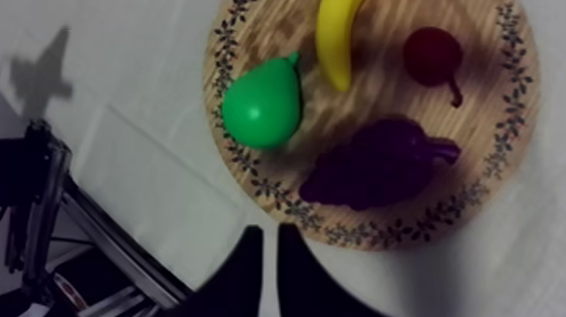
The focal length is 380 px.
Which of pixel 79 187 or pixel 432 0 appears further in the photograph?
pixel 79 187

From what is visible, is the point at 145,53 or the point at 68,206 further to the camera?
the point at 68,206

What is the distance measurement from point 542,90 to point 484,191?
104 mm

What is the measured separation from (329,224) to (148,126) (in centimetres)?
22.9

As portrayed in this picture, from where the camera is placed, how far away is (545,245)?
0.891ft

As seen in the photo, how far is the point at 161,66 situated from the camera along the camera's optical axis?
0.400 m

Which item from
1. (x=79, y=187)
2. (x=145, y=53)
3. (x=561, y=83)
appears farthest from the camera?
(x=79, y=187)

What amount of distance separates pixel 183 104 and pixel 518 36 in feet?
1.097

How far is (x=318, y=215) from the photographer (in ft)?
1.098

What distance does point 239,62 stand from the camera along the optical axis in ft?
1.167

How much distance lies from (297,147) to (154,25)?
224 millimetres

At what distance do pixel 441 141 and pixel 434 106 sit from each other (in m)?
0.039

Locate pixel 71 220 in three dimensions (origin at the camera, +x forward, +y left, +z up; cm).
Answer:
(48.1, 30.8, -9.2)

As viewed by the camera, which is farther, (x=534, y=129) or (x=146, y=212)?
(x=146, y=212)

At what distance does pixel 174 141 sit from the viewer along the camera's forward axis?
0.398 metres

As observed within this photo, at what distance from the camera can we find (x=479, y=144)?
28.1 cm

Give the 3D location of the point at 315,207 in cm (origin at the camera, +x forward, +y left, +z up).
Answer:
(33.5, -2.9, -4.4)

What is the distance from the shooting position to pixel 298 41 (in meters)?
0.339

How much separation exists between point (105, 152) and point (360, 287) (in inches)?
13.32

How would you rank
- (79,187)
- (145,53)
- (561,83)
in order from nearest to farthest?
(561,83), (145,53), (79,187)

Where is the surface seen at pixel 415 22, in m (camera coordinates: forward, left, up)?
(0.300, -0.116, 0.118)

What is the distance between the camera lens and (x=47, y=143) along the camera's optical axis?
17.56 inches

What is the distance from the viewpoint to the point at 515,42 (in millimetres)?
260
